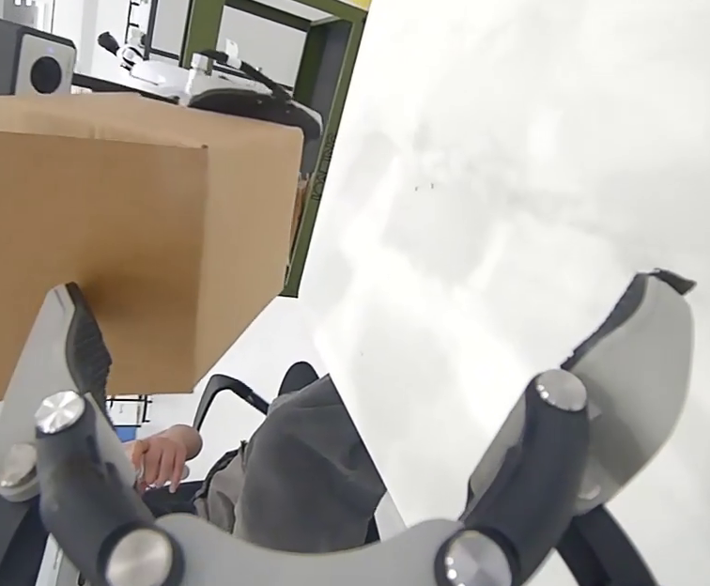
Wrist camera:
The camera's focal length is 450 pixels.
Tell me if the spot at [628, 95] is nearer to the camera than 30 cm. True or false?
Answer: True
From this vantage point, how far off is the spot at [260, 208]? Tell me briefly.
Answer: It's 15.4 cm away.
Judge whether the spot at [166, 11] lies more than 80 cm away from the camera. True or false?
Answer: True
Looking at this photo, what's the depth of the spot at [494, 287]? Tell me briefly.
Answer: Around 30.0 cm.
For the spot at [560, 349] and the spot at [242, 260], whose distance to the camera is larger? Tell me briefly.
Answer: The spot at [560, 349] is farther.
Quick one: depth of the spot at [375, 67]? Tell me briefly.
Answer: The camera is 45.6 cm from the spot at [375, 67].
